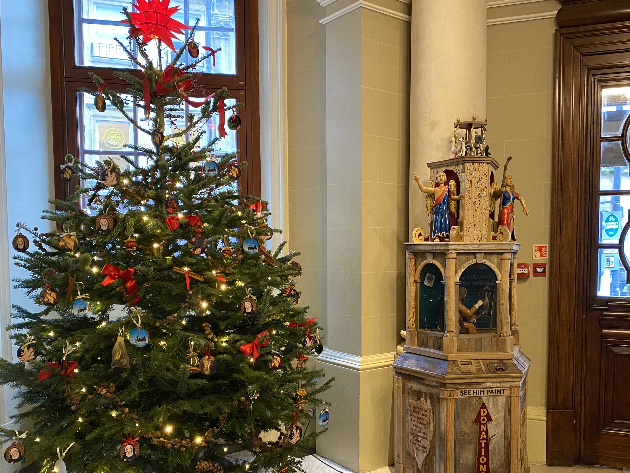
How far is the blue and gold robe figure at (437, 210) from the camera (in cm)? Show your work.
Opposite edges: (416, 173), (434, 241)
Real size ≈ 37.6 cm
Size in pixels = √((434 - 416)² + (241 - 173)²) = 70 px
Focal length ≈ 600 px
Distance = focal length × real size / size in pixels = 600 × 37.6 / 70 = 322.3 cm
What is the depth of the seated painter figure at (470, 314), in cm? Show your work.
Opposite edges: (466, 288), (464, 333)
Real size ≈ 24.6 cm
Size in pixels = √((466 - 464)² + (333 - 288)²) = 45 px
Distance = focal length × real size / size in pixels = 600 × 24.6 / 45 = 328.0 cm
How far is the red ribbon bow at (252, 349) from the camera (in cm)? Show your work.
Opposite edges: (244, 354), (268, 331)
Real size ≈ 15.0 cm
Size in pixels = √((268 - 244)² + (354 - 331)²) = 33 px
Distance = focal length × real size / size in pixels = 600 × 15.0 / 33 = 272.7 cm
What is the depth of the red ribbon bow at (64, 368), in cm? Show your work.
Opposite edges: (39, 372), (78, 366)
Real size ≈ 16.8 cm
Size in pixels = √((78 - 39)² + (372 - 366)²) = 39 px
Distance = focal length × real size / size in pixels = 600 × 16.8 / 39 = 258.5 cm
